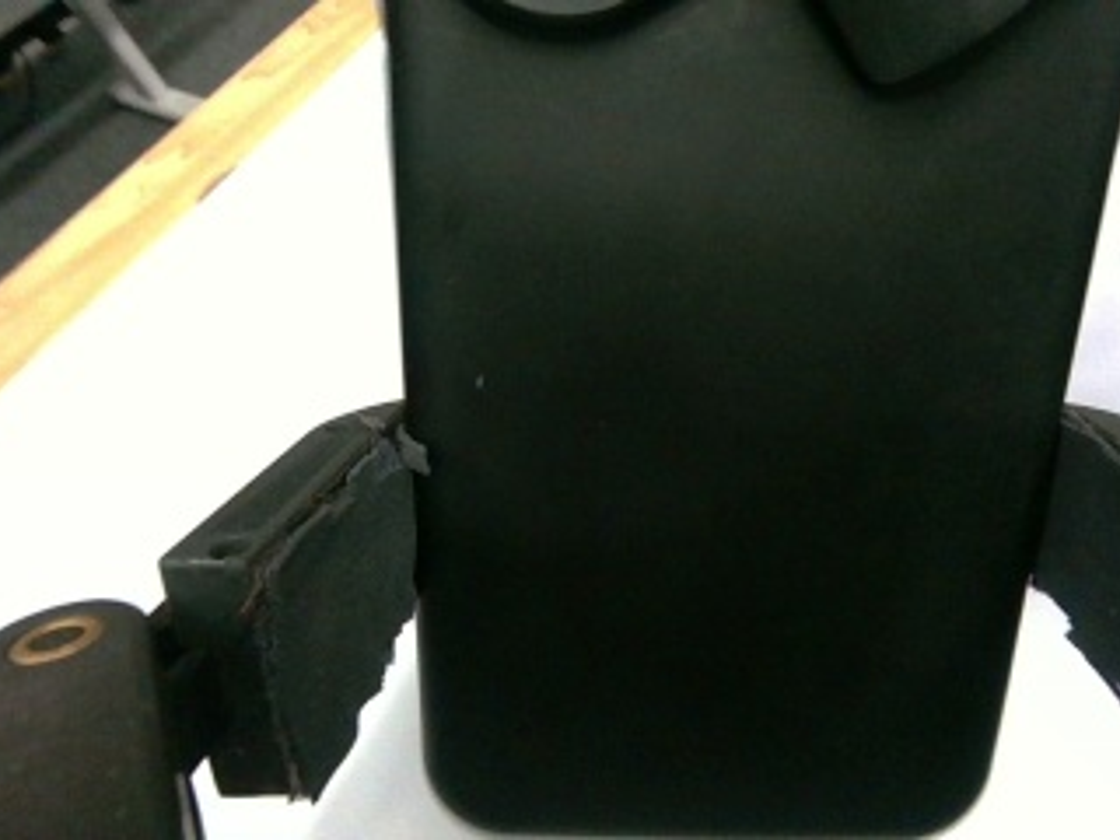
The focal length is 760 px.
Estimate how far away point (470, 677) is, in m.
0.083
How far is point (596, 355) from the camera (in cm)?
8.1
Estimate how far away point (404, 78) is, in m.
0.079
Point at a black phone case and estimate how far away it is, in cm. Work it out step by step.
Location: (747, 250)
Edge pixels: (411, 416), (1055, 416)
Span in pixels = 1055 - 411 = 644 px
Real span ≈ 7.0 cm
Distance from the camera = focal length · real span / span in pixels = 760 · 7.0 / 644 = 8.3 cm
